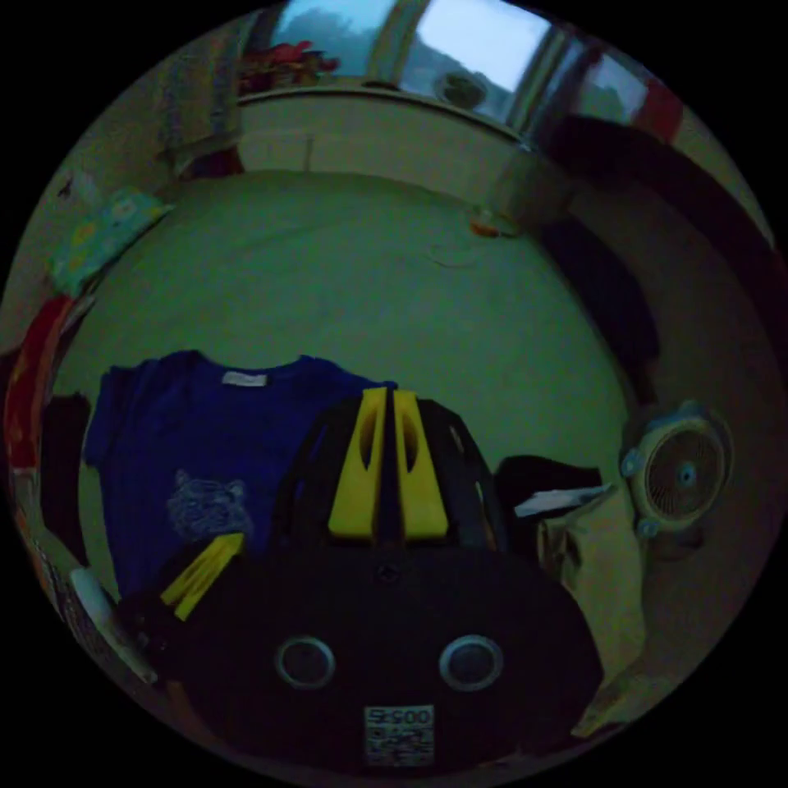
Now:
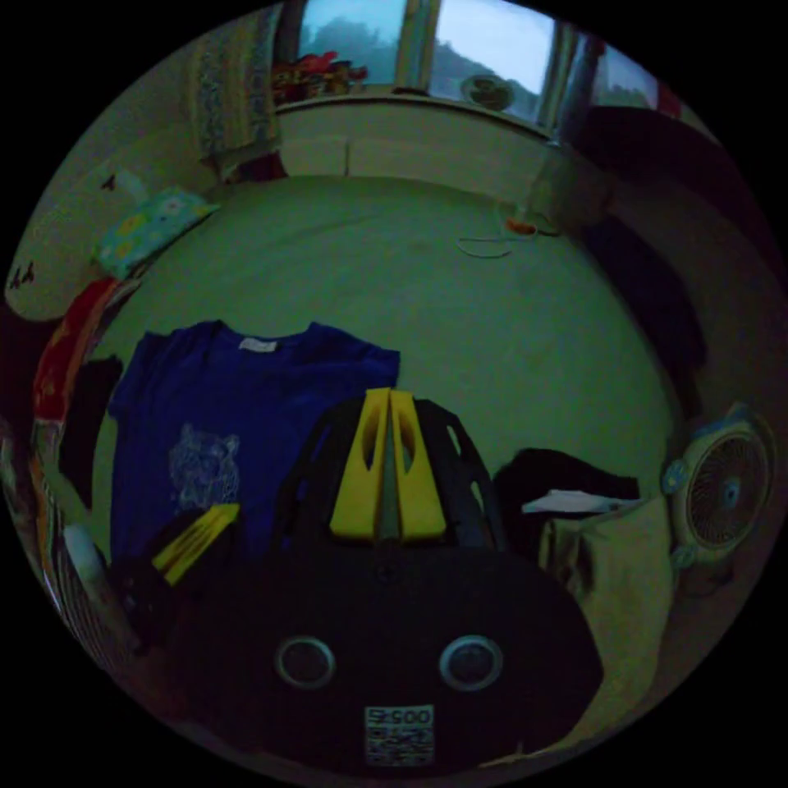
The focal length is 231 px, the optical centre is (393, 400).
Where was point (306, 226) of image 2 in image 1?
[270, 233]
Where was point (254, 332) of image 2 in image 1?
[234, 362]
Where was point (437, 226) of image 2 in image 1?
[404, 230]
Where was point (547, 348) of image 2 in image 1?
[514, 358]
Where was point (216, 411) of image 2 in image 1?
[211, 454]
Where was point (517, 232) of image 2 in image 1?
[481, 235]
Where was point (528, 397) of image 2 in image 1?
[501, 408]
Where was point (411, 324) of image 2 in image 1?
[392, 345]
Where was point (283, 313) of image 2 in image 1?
[261, 339]
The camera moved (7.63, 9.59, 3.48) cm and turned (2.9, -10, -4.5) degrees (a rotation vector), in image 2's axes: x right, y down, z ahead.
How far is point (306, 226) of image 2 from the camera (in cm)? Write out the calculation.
In image 1: (270, 233)
Lens distortion: too large to triangulate
Depth ≈ 96.2 cm
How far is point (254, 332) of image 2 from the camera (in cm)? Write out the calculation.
In image 1: (234, 362)
Lens distortion: too large to triangulate
Depth ≈ 61.8 cm
